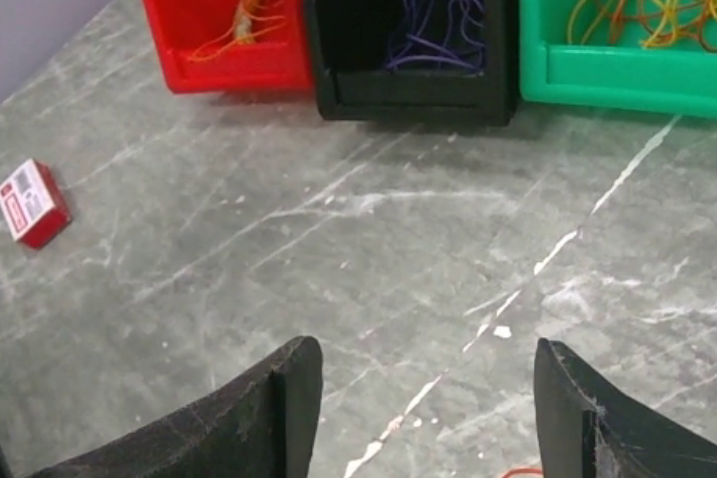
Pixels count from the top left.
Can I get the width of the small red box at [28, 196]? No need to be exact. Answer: 0.04m.
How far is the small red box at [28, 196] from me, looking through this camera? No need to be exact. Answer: 0.49m.
